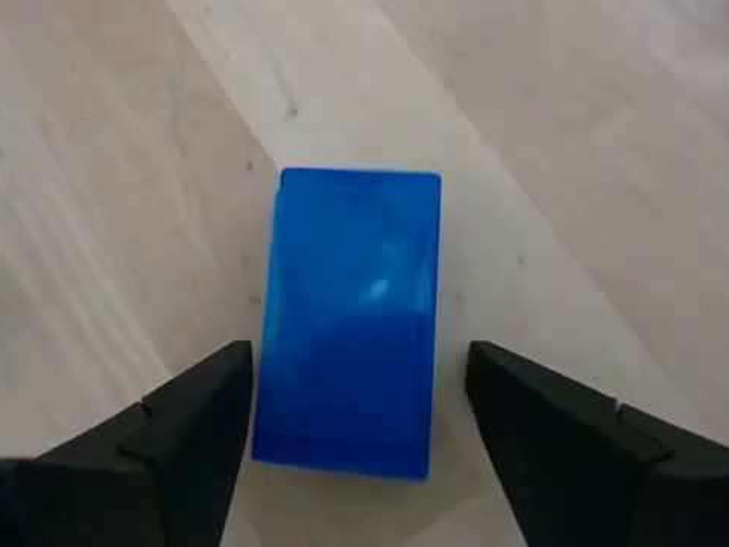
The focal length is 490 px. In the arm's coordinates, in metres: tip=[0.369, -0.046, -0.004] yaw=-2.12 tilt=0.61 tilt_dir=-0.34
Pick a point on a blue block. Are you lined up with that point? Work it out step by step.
Blue block: at (345, 392)
Spot straight below the gripper: (362, 357)
Error right in the image ~ -0.002 m
Error up in the image ~ -0.007 m
Image right, in the arm's axes = (cos(yaw), sin(yaw)) = (cos(-2.12), sin(-2.12)) = (-0.522, -0.853)
Image up, in the arm's axes = (-sin(yaw), cos(yaw)) = (0.853, -0.522)
Move = error right * image right + error up * image up = -0.002 * (-0.522, -0.853) + (-0.007) * (0.853, -0.522) = (-0.005, 0.005) m
Goal = tip + move = (0.369, -0.046) + (-0.005, 0.005) = (0.364, -0.041) m
Distance to move = sqrt((-0.005)**2 + 0.005**2) = 0.007 m
Lined up (within 0.02 m)? 0.007 < 0.02, so yes
